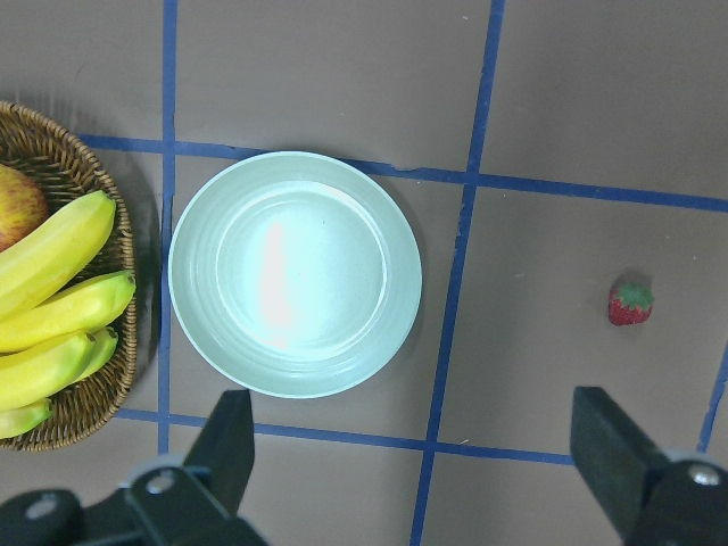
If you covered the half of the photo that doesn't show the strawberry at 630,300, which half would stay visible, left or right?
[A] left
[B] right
B
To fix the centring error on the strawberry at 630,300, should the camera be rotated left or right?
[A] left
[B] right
B
